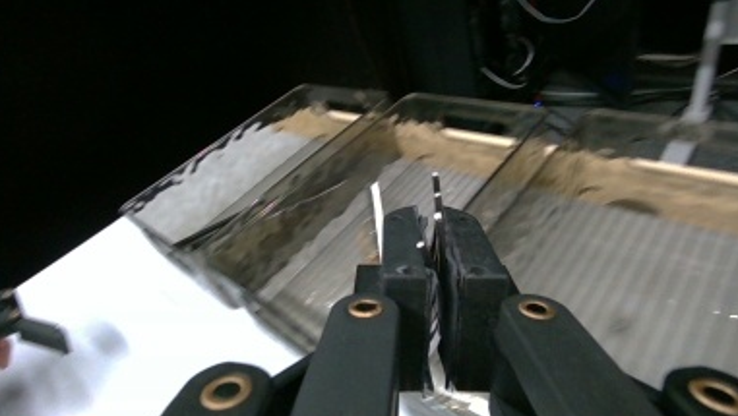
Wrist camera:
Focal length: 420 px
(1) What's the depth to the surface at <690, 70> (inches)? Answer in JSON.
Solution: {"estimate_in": 60.9}
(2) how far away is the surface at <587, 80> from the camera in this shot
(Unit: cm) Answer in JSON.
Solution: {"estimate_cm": 151.7}
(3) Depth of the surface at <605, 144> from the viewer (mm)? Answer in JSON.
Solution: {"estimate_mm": 329}
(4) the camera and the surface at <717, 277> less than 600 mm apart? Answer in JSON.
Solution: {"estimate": true}
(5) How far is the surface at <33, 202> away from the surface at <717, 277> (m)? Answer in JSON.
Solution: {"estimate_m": 1.204}
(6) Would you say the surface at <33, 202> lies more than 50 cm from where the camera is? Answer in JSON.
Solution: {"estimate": true}
